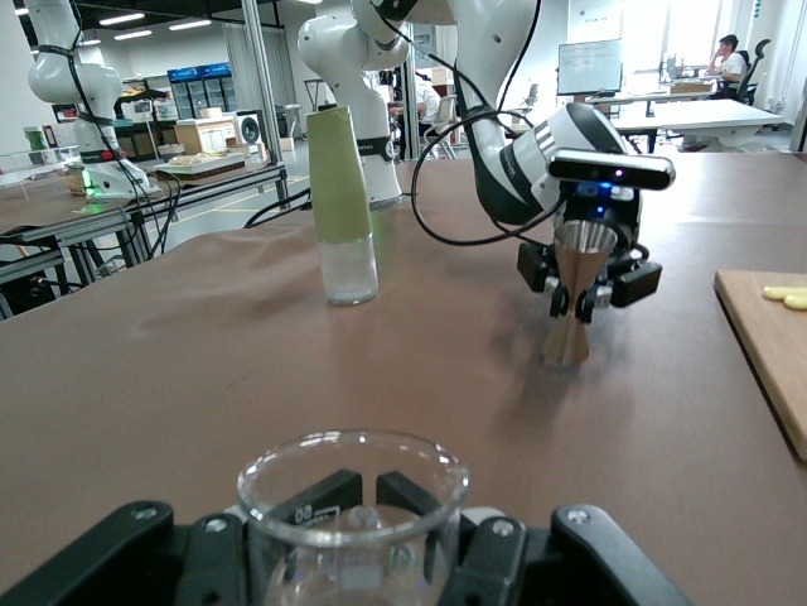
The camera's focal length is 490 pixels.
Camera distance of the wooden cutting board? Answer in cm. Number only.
45.2
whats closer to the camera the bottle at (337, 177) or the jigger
jigger
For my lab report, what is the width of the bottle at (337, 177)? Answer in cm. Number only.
6.4
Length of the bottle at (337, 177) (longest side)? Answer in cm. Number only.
23.3
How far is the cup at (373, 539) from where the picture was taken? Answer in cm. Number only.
10.2
